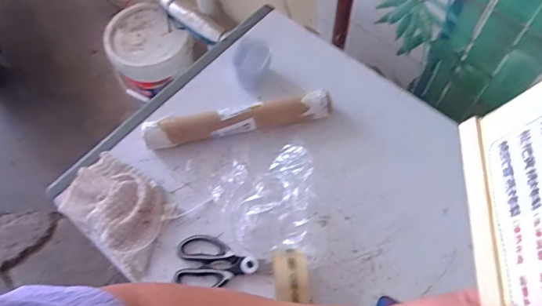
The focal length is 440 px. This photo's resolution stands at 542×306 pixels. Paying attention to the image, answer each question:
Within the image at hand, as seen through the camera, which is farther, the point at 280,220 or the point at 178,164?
the point at 178,164

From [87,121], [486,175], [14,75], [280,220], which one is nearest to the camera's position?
[486,175]

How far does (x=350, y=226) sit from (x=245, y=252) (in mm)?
171

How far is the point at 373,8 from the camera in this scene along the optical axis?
87.9 centimetres

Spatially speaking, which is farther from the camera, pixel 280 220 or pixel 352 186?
pixel 352 186

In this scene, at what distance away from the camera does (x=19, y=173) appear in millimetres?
1634

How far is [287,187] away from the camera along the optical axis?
0.665 metres

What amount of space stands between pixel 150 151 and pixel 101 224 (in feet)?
0.459

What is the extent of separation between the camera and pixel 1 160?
1595 millimetres

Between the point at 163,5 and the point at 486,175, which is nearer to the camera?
the point at 486,175

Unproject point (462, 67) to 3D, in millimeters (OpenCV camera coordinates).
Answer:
(366, -164, 839)

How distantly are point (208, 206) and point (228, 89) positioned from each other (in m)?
0.225

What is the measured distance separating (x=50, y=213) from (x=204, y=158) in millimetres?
1029

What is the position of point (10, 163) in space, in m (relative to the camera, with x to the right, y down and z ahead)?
(-0.958, 0.039, 1.615)

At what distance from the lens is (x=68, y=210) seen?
2.247ft

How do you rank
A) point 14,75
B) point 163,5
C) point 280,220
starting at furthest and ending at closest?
point 14,75, point 163,5, point 280,220

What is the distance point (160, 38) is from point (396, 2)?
86.9cm

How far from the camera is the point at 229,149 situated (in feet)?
2.436

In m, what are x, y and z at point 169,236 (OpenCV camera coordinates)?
(-0.157, 0.129, 0.678)

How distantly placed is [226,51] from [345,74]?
0.230 meters

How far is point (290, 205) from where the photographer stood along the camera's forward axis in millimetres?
647

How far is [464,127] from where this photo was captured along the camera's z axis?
42.4 cm

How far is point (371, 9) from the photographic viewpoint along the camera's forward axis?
0.886 m
